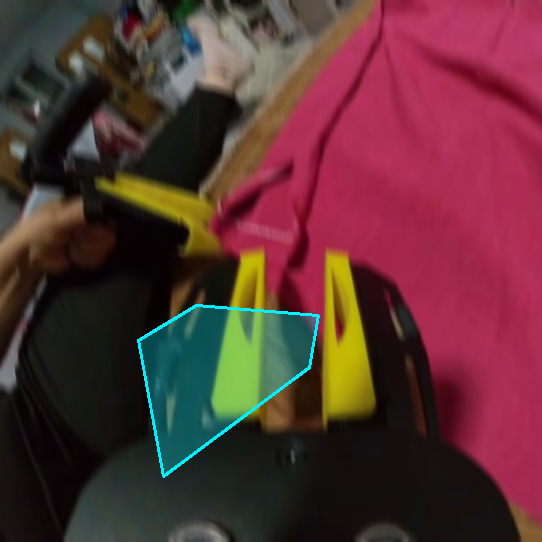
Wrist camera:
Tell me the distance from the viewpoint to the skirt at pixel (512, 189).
126 mm

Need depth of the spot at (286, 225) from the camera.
237 mm

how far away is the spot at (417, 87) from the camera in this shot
203 mm

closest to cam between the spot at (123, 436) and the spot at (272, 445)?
The spot at (272, 445)

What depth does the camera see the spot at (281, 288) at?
219 mm

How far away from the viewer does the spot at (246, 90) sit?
534 mm

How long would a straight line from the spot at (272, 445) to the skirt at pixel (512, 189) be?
221 mm

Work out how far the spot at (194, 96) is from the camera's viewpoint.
503 mm

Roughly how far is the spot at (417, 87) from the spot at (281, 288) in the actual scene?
265 mm

